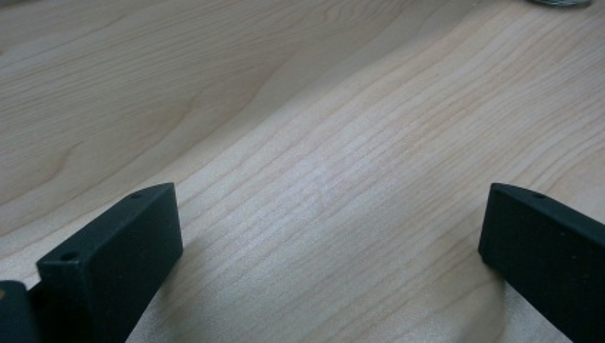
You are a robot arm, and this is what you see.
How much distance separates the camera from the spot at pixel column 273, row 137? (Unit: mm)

158 millimetres

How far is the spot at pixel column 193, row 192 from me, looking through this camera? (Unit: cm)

13.7 centimetres

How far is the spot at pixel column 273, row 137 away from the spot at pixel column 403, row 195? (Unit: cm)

6.9 centimetres

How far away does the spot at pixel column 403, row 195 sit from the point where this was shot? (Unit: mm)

138 millimetres

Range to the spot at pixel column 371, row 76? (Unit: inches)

7.5 inches

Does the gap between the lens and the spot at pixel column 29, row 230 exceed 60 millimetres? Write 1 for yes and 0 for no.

1

